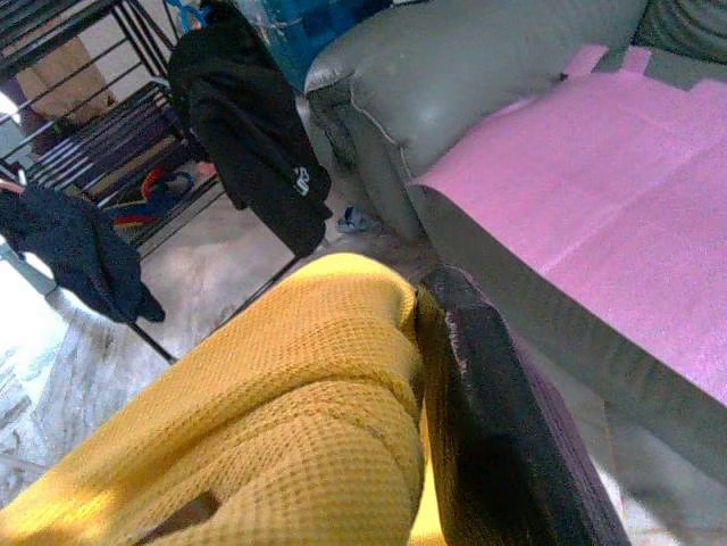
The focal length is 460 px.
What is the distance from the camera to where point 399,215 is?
1.15m

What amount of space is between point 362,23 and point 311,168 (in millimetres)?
369

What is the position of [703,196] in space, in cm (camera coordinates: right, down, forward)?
(42.0, -8.8, 56.6)

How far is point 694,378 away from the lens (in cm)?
45.3

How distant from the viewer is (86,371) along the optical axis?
58.29 inches

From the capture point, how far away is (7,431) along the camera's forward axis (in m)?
1.44

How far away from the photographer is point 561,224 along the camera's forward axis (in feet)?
1.98

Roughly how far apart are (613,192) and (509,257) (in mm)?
160

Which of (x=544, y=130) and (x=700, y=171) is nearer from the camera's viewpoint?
(x=700, y=171)

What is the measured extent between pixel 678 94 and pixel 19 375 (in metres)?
2.02

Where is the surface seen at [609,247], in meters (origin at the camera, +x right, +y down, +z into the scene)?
(0.303, -0.024, 0.564)

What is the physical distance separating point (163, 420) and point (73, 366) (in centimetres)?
175.8

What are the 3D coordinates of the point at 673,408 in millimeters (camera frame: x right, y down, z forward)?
(371, 170, 549)

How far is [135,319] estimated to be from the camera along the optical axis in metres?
0.81

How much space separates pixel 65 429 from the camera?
1.34 m

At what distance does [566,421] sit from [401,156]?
2.467 feet

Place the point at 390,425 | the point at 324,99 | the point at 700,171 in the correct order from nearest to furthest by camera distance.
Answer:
1. the point at 390,425
2. the point at 700,171
3. the point at 324,99

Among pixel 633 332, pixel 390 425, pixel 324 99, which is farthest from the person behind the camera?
pixel 324 99

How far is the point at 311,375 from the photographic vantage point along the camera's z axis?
0.06 meters

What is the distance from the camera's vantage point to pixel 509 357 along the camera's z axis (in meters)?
0.06

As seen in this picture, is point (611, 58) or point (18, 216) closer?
point (18, 216)

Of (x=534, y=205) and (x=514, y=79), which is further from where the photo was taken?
(x=514, y=79)

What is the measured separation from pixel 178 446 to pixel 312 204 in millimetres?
782
